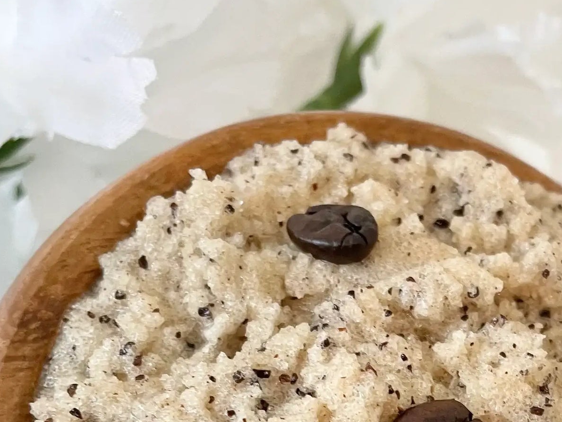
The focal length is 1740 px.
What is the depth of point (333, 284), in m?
0.15
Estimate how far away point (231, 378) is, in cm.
14.7
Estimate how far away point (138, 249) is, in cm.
15.5
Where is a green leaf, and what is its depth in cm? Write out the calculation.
Position in the image: (346, 74)
Endpoints: (322, 110), (376, 25)
Size in the image = √((376 − 322)² + (110 − 25)²) = 101 px
True size ≈ 1.2 cm
Depth = focal length × true size / size in the image = 1740 × 1.2 / 101 = 20.7 cm
